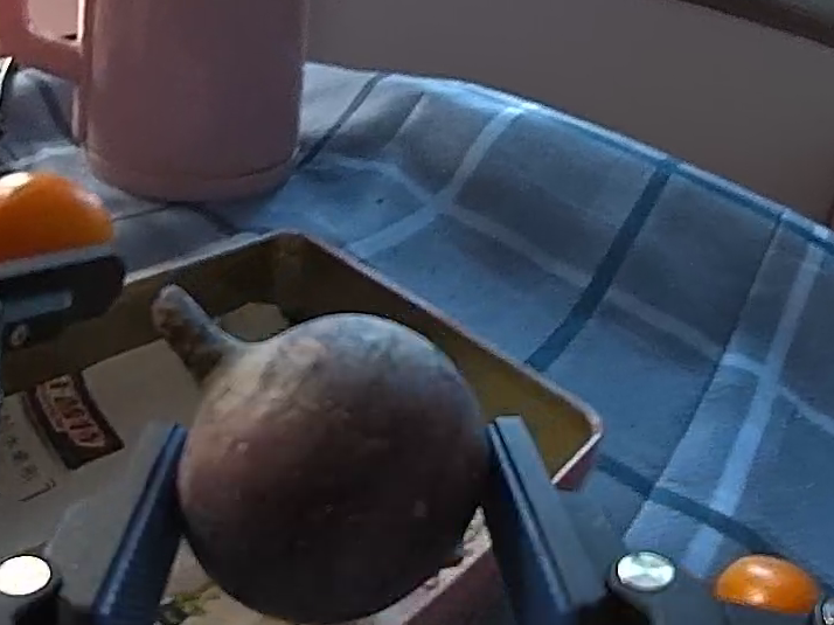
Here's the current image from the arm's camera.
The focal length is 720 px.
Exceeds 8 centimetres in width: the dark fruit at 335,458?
no
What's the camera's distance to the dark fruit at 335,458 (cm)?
Roughly 9.0 centimetres from the viewpoint.
